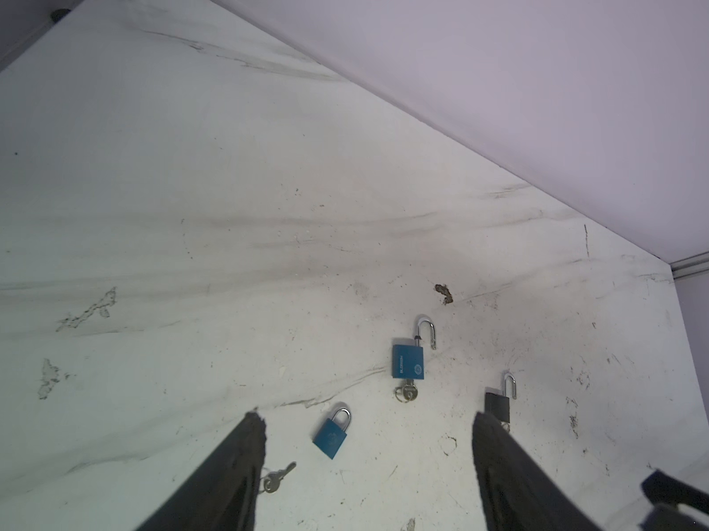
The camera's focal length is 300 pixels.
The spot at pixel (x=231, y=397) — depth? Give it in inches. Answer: 11.3
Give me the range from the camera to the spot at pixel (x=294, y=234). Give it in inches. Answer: 14.2
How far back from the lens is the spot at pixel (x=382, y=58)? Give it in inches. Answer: 18.4
